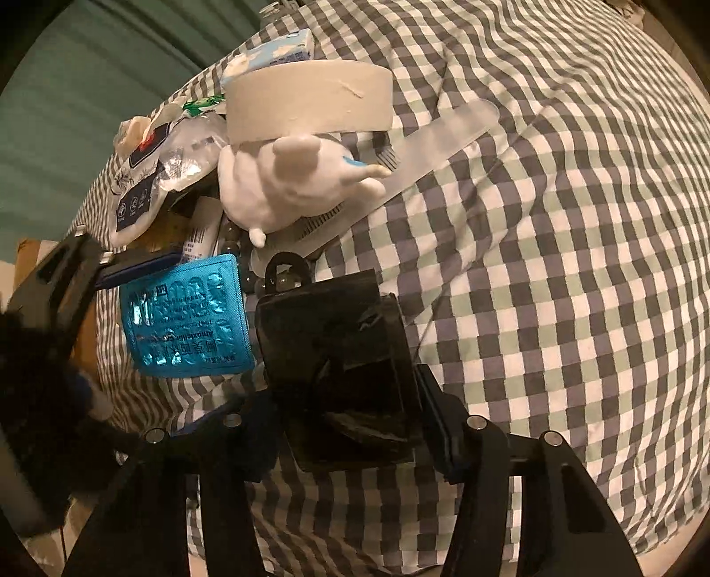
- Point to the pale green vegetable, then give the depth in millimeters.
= not visible
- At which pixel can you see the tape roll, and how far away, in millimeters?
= column 310, row 100, 75mm
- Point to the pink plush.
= not in frame
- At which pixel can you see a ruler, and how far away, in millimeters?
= column 425, row 146, 116mm
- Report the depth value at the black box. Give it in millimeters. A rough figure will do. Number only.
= 90
